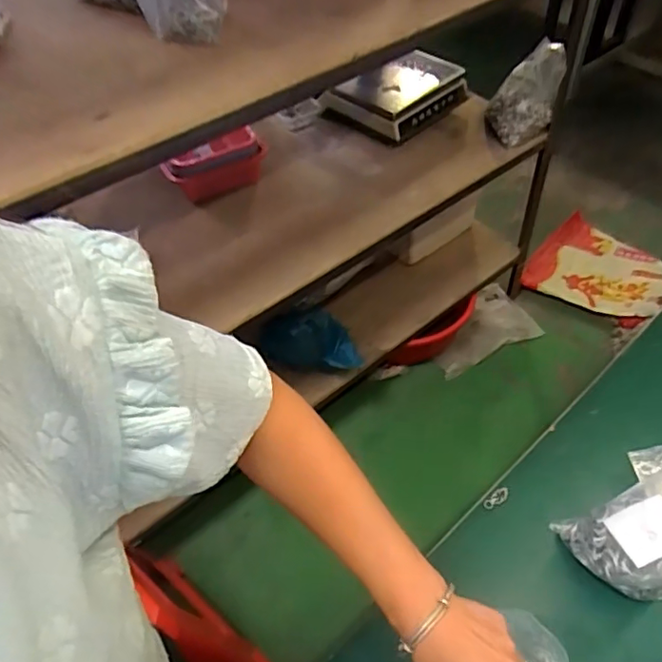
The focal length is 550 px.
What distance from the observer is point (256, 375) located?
1.270 ft

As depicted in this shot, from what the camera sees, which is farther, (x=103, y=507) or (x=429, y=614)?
(x=429, y=614)

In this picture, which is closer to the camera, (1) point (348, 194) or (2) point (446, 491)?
(1) point (348, 194)

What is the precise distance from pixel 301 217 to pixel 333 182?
130 mm

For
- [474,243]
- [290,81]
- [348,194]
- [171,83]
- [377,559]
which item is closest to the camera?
[377,559]

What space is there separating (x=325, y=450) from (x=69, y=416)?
8.15 inches

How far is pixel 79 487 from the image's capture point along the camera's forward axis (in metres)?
0.27

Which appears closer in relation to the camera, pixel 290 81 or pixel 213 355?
pixel 213 355

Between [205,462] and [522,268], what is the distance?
5.388 ft

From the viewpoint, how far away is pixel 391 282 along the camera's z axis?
5.143 feet

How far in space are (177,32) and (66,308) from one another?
0.88 m

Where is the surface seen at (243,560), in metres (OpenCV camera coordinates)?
(-0.210, 0.558, 1.320)

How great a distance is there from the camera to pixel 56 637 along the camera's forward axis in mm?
215

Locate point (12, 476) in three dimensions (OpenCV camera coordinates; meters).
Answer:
(-0.117, 0.054, 0.211)

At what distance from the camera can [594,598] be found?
55.4 cm

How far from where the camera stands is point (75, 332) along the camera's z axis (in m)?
0.23

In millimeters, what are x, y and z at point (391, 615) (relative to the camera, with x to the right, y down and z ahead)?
(44, 208, 385)

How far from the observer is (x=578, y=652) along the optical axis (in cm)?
52.8

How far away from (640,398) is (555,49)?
90.9 centimetres

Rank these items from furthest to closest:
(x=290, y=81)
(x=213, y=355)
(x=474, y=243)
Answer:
(x=474, y=243), (x=290, y=81), (x=213, y=355)

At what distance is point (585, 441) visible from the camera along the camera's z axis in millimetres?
678

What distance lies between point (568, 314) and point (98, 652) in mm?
1742

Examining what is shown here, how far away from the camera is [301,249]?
1.21 metres
